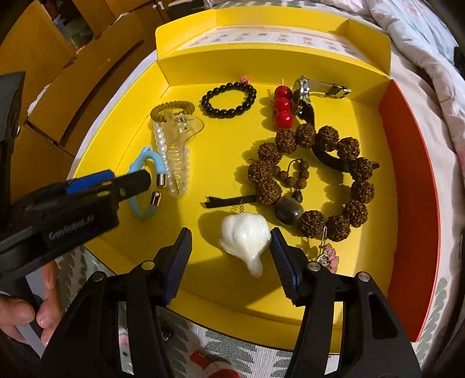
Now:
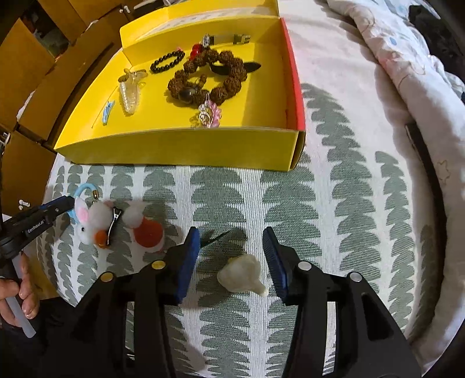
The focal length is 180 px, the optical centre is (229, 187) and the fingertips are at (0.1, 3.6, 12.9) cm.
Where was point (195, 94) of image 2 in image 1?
[303, 219]
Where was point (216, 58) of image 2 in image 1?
[336, 147]
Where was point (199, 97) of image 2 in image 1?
[308, 226]
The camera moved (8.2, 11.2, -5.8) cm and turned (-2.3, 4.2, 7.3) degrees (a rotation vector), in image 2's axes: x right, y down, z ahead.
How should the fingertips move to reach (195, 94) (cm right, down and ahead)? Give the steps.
Match in image 1: (303, 219)
Lens distortion: too large to triangulate
Estimated depth ≈ 17.5 cm
Right of the camera ≈ -3.7 cm
Down from the camera ≈ -10.0 cm
From the fingertips = (right, down, depth) - fingertips = (-3.7, -10.0, 17.5) - (0.1, 3.6, 12.9) = (-3.8, -13.6, 4.6) cm
Between the fingers? no
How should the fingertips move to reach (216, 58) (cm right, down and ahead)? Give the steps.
Match in image 1: (336, 147)
Lens distortion: too large to triangulate
Estimated depth ≈ 17.6 cm
Right of the camera ≈ -1.5 cm
Down from the camera ≈ -15.5 cm
From the fingertips = (right, down, depth) - fingertips = (-1.5, -15.5, 17.6) - (0.1, 3.6, 12.9) = (-1.6, -19.1, 4.7) cm
Between the fingers? no
